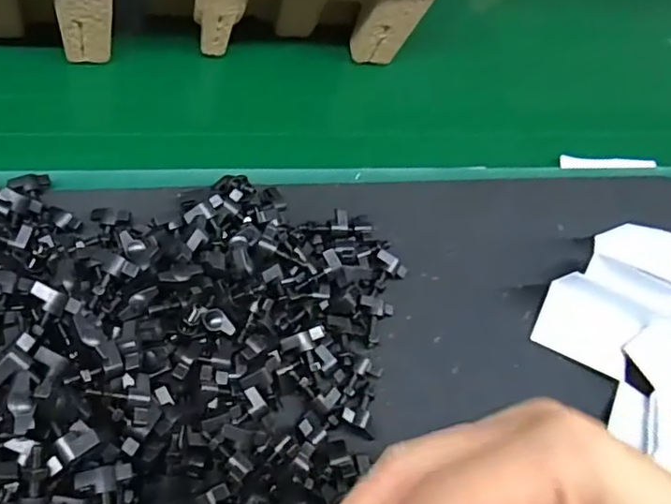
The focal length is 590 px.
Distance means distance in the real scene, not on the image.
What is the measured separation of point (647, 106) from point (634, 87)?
6.1 cm

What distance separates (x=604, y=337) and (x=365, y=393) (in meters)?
0.212

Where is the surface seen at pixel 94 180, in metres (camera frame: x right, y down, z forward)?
(-0.161, -0.047, 0.365)

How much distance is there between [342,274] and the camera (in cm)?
36.7

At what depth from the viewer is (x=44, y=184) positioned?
1.155 ft

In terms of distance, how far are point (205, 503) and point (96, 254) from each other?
0.138 meters

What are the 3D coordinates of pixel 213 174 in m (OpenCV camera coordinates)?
(-0.086, -0.052, 0.393)

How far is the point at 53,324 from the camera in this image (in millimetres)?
279

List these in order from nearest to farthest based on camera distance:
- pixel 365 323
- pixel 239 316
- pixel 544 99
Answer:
pixel 239 316, pixel 365 323, pixel 544 99

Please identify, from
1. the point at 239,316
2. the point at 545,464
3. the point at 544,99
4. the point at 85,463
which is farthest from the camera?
the point at 544,99

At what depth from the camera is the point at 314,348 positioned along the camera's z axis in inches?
14.02

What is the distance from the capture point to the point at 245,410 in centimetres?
33.0

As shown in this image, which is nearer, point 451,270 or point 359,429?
point 359,429

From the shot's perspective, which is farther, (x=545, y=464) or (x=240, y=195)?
(x=240, y=195)

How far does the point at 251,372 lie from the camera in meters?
0.333

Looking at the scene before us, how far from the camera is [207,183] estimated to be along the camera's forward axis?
391 millimetres

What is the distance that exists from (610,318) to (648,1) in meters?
1.305

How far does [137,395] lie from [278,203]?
0.553 feet

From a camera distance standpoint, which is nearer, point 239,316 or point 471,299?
point 239,316

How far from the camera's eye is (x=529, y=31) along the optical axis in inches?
67.00

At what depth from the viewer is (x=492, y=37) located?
176.7cm

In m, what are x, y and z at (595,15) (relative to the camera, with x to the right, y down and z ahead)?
(0.598, -0.572, 1.605)

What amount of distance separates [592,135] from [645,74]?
0.228 meters
